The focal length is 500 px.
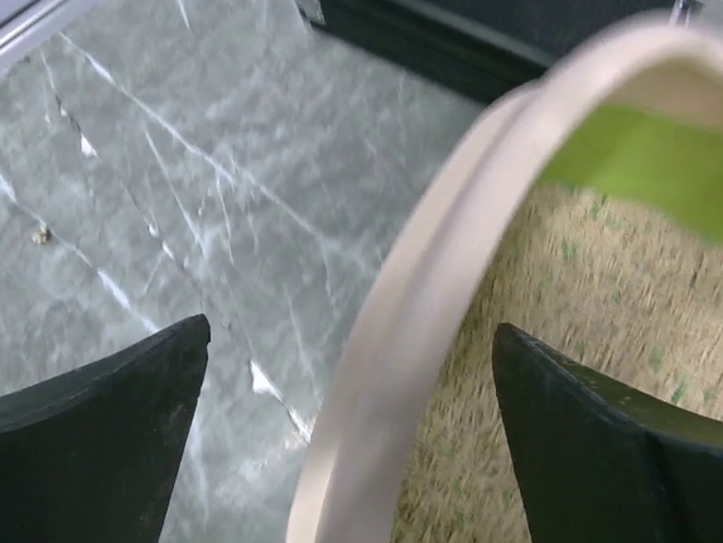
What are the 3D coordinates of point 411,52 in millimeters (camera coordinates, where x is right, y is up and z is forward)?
(30, 131, 294)

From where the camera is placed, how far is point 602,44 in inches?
5.74

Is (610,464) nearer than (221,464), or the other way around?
(610,464)

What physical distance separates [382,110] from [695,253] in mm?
201

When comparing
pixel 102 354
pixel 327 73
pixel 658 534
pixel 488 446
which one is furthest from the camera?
pixel 327 73

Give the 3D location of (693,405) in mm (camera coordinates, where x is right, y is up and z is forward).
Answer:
(169, -68, 246)

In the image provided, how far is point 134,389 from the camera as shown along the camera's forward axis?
3.93 inches

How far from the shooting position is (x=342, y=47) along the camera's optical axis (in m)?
0.328

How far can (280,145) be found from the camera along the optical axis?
0.316m

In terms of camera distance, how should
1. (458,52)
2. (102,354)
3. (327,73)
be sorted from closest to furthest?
(458,52), (102,354), (327,73)

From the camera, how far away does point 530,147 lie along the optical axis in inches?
5.59

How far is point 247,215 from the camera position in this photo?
30.8 cm

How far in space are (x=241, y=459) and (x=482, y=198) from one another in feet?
0.694

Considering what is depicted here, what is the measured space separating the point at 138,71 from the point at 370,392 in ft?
1.014

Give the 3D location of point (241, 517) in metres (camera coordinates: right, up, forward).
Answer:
(-0.066, -0.135, 0.270)

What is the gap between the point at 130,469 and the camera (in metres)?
0.099

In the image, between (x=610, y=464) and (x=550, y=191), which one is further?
(x=550, y=191)

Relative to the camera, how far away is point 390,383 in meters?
0.129

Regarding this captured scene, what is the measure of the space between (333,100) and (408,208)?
0.089m

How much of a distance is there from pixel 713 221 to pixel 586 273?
2.76 inches

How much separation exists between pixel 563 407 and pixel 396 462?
0.057 metres

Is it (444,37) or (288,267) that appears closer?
(444,37)

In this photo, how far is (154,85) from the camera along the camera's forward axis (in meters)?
0.334
